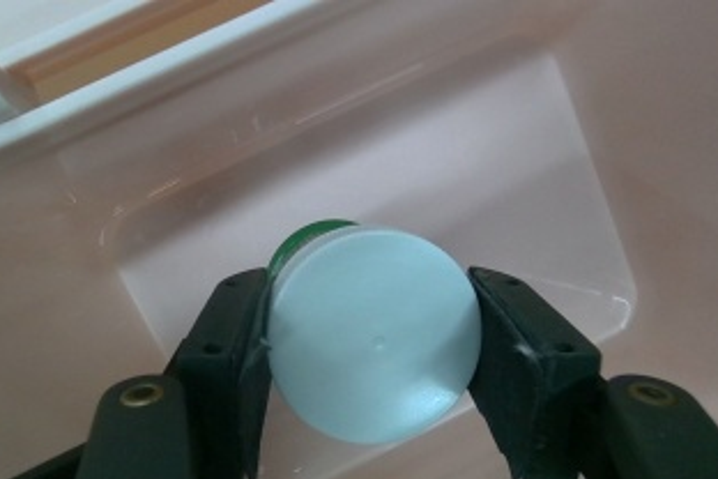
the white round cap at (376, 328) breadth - 3.9cm
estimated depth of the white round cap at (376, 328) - 9.0cm
